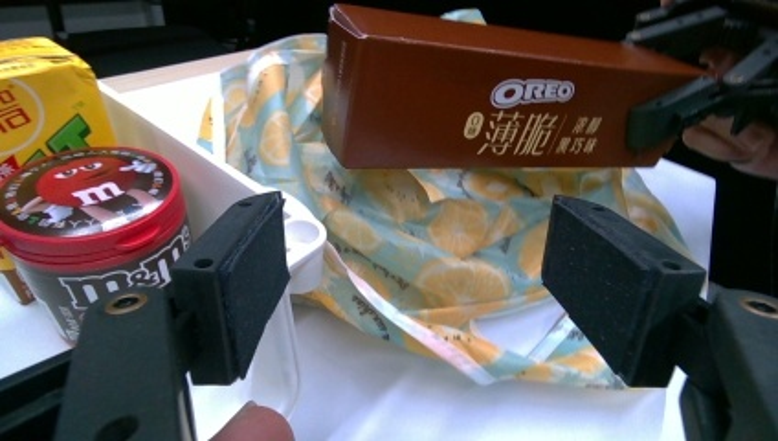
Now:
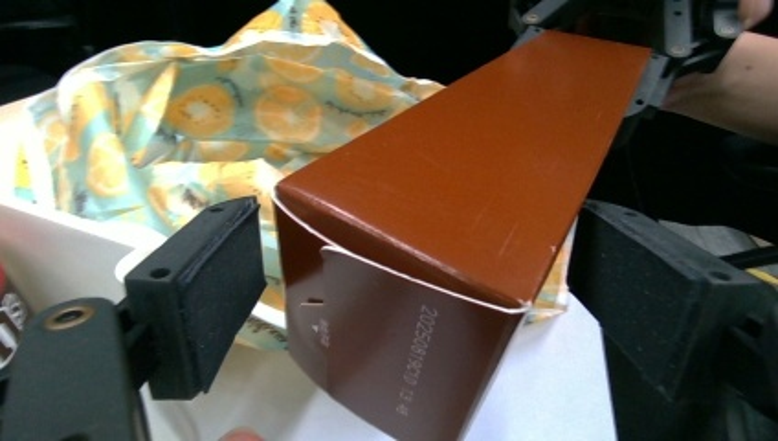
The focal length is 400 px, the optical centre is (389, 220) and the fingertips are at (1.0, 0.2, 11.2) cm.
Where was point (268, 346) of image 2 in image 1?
[372, 331]
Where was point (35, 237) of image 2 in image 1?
[213, 185]
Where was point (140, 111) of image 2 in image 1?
[302, 93]
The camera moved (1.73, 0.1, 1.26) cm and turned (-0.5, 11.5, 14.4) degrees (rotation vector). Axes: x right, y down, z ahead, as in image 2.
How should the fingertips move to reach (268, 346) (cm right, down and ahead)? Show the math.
Same point in image 1: (372, 331)
Lens distortion: small
Corrected for the turn = (372, 331) rotated by (0.5, -11.5, -14.4) degrees = (320, 341)
Disparity in x = 320 - 268 = 52 px
Pixels from centre = 320 - 389 = -69 px
Depth = (focal length * move right - pixels from centre * move ahead) / disparity = (400 * 1.73 - (-69) * 1.26) / 52 = (692 - (-86.94)) / 52 = 778.94 / 52 = 15.0 cm
Right of the camera = (x - centre x) * depth / focal length = (268 - 389) * 15.0 / 400 = -4.5 cm
Down from the camera = (y - centre y) * depth / focal length = (346 - 220) * 15.0 / 400 = 4.7 cm
Offset = (right, down, depth) - fingertips = (-4.5, 4.7, 15.0) - (1.0, 0.2, 11.2) = (-5.5, 4.5, 3.8) cm
Between the fingers? no
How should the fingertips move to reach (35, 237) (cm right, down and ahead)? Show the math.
Same point in image 1: (213, 185)
Lens distortion: small
Corrected for the turn = (213, 185) rotated by (0.5, -11.5, -14.4) degrees = (103, 238)
Disparity in x = 103 - 35 = 68 px
Pixels from centre = 103 - 389 = -286 px
Depth = (focal length * move right - pixels from centre * move ahead) / disparity = (400 * 1.73 - (-286) * 1.26) / 68 = (692 - (-360.36)) / 68 = 1052.36 / 68 = 15.5 cm
Right of the camera ≈ -13.9 cm
Down from the camera ≈ 0.7 cm
Offset = (right, down, depth) - fingertips = (-13.9, 0.7, 15.5) - (1.0, 0.2, 11.2) = (-14.9, 0.5, 4.3) cm
Between the fingers? no
